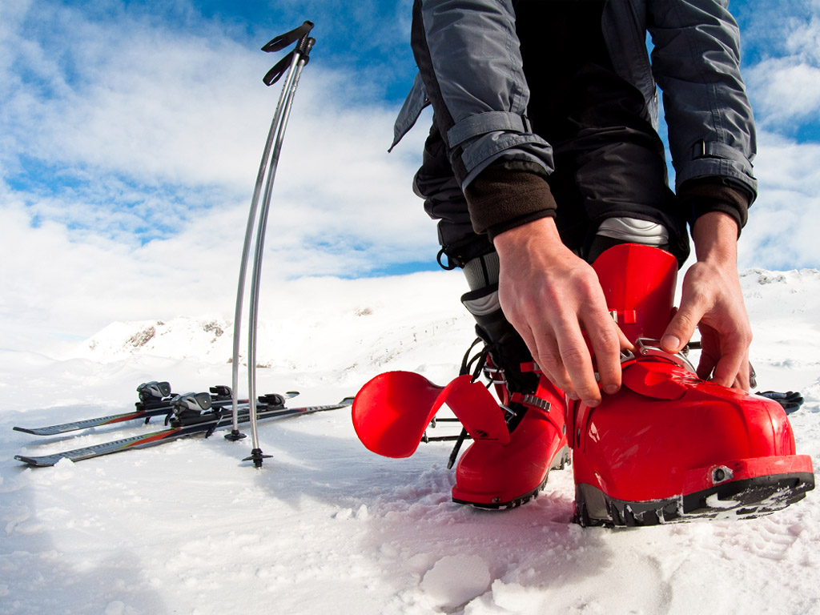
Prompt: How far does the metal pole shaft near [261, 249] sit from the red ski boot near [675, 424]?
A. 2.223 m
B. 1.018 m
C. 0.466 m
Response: B

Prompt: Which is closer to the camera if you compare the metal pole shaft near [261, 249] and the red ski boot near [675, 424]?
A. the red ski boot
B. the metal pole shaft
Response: A

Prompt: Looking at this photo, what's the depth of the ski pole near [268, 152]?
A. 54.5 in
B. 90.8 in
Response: A

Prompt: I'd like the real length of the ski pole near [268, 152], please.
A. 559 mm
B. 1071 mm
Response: B

